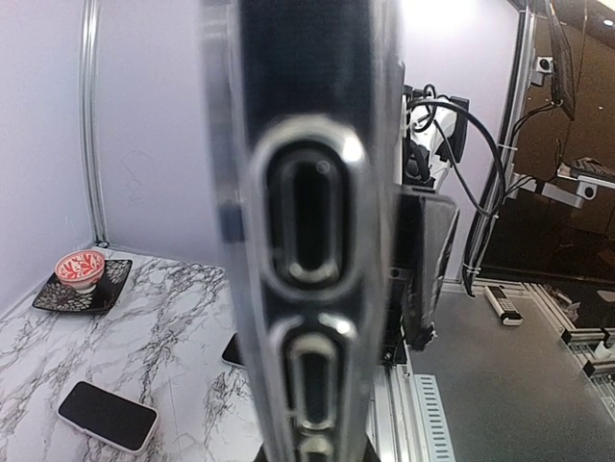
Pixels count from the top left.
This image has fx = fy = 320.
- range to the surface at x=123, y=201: 77.3 cm
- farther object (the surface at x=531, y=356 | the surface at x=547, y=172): the surface at x=547, y=172
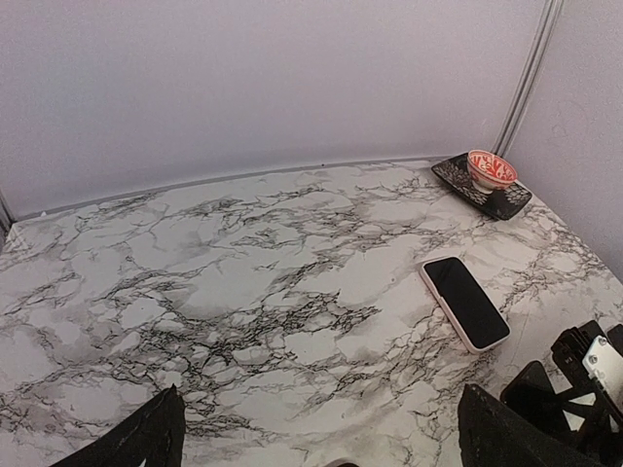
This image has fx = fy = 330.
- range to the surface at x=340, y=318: 38.1 cm
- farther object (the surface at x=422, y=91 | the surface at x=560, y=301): the surface at x=422, y=91
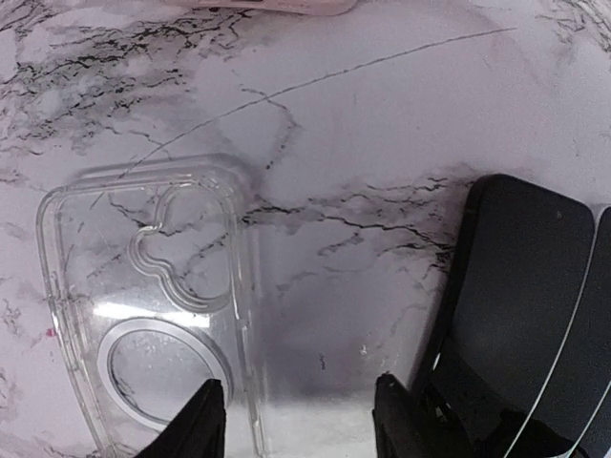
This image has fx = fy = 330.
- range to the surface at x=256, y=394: 11.4 cm
